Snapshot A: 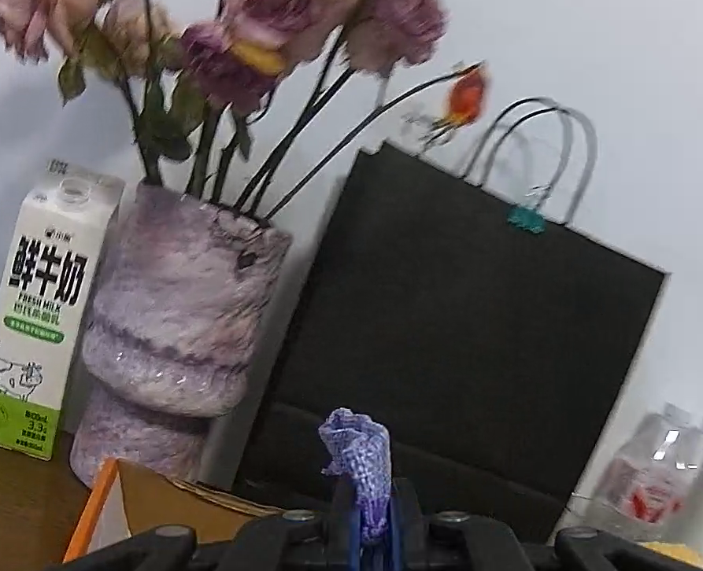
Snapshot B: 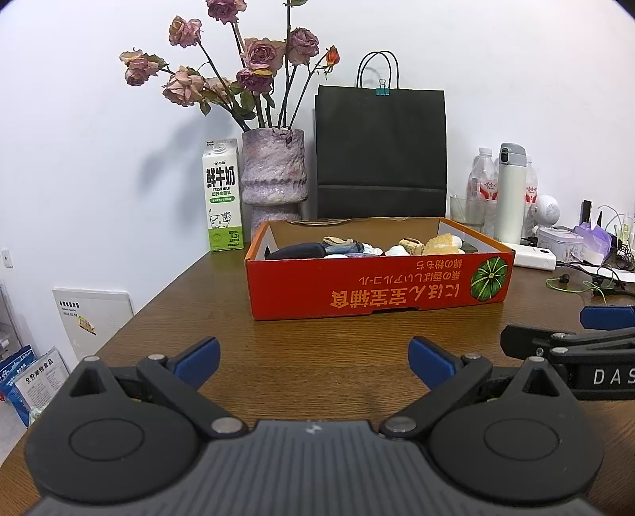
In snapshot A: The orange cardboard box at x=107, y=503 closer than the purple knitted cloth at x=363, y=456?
No
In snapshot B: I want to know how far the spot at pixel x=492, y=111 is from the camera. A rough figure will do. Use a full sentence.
The spot at pixel x=492, y=111 is at a depth of 565 mm.
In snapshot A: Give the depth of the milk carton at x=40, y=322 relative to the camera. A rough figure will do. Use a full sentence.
The depth at the milk carton at x=40, y=322 is 405 mm.
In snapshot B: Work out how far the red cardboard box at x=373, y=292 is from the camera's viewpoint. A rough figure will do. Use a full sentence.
The camera's distance to the red cardboard box at x=373, y=292 comes out to 317 mm.
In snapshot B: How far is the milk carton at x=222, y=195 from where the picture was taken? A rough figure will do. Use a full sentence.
The estimated depth of the milk carton at x=222, y=195 from the camera is 570 mm.
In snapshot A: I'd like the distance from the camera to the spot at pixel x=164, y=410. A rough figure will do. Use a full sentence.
Relative to the camera, the spot at pixel x=164, y=410 sits at a depth of 394 mm.
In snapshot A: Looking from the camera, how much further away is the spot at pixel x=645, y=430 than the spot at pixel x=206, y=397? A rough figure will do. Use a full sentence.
The distance from the camera to the spot at pixel x=645, y=430 minus the distance to the spot at pixel x=206, y=397 comes out to 145 mm.
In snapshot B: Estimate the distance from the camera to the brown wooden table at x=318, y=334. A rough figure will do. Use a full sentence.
In camera coordinates, the brown wooden table at x=318, y=334 has a depth of 299 mm.
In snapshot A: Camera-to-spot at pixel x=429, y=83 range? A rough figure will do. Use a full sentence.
Measured from the camera, the spot at pixel x=429, y=83 is 501 mm away.
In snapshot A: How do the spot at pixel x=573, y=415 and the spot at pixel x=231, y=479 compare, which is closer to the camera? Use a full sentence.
Checking the spot at pixel x=573, y=415 against the spot at pixel x=231, y=479, the one with less depth is the spot at pixel x=573, y=415.
